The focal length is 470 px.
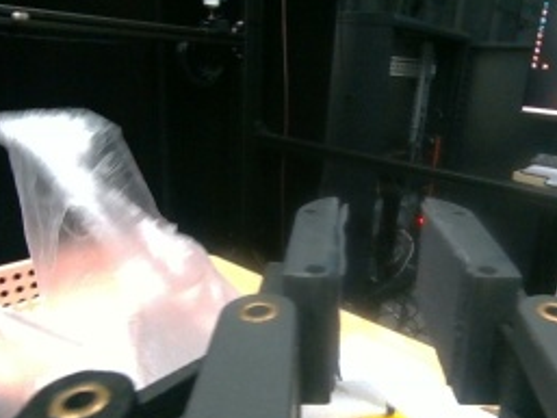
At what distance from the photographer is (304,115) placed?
1.500 m

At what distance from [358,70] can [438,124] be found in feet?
2.181

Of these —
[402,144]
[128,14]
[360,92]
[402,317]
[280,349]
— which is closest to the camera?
[280,349]

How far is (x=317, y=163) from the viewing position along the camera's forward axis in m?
1.503

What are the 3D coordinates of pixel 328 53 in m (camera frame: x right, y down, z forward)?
(0.153, -0.465, 1.411)

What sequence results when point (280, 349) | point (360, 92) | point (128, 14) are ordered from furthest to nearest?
point (360, 92) → point (128, 14) → point (280, 349)

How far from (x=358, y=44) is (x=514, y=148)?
2.612ft

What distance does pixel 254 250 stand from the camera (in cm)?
162.6

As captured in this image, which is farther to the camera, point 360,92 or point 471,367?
point 360,92

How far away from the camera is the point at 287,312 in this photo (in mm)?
72

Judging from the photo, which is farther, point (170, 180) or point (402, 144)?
point (402, 144)

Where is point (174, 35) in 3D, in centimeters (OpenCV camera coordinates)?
(-27.9, -47.7, 136.3)

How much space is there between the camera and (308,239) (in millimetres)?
92

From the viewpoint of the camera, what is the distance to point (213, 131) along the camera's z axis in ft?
5.055

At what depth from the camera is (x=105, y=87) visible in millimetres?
1367

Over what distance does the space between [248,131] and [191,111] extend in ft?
0.623

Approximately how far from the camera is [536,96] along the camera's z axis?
4.618 ft

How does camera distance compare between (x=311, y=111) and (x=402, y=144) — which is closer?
(x=311, y=111)

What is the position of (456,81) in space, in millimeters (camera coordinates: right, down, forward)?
(750, -540, 1917)

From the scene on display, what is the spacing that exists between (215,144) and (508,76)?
1.167 m

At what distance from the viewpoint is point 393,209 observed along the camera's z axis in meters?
1.980

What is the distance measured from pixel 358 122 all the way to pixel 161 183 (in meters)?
0.677

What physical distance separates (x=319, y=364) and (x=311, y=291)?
0.046 feet
